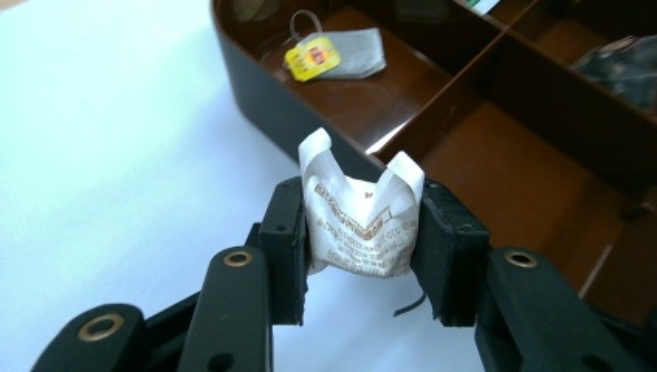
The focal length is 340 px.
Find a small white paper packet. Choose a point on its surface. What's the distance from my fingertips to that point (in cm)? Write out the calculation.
Where the fingertips would meet: at (357, 208), depth ≈ 11.4 cm
Small white paper packet: at (360, 225), depth ≈ 8.9 cm
Ahead = object depth − fingertip depth = 8.9 − 11.4 = -2.5 cm
Right of the fingertips ≈ -0.1 cm
Down from the fingertips ≈ 0.3 cm
Total distance = √(ahead² + right² + down²) = √((-2.5)² + (-0.1)² + 0.3²) = 2.5 cm
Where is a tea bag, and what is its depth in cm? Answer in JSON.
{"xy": [341, 53], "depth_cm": 22.5}
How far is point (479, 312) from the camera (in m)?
0.07
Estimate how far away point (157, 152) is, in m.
0.20
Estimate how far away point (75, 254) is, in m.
0.17
